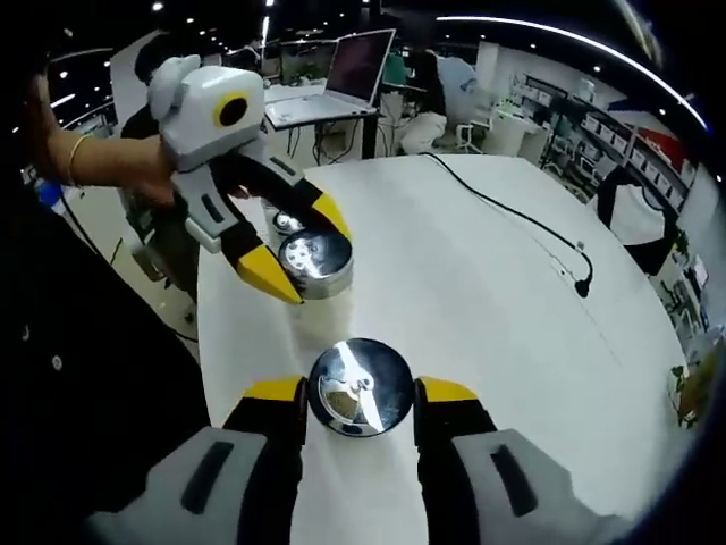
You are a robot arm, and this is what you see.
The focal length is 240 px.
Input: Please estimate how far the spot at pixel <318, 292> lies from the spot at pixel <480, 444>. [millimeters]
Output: 141 millimeters.
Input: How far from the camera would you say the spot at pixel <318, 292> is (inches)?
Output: 6.7 inches.
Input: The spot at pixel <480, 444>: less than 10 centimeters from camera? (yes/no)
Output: Yes.
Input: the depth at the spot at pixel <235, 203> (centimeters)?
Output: 39.1 centimeters.
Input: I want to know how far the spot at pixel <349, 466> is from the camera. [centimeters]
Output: 16.6 centimeters.
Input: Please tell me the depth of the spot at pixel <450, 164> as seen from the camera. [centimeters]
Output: 61.1 centimeters.
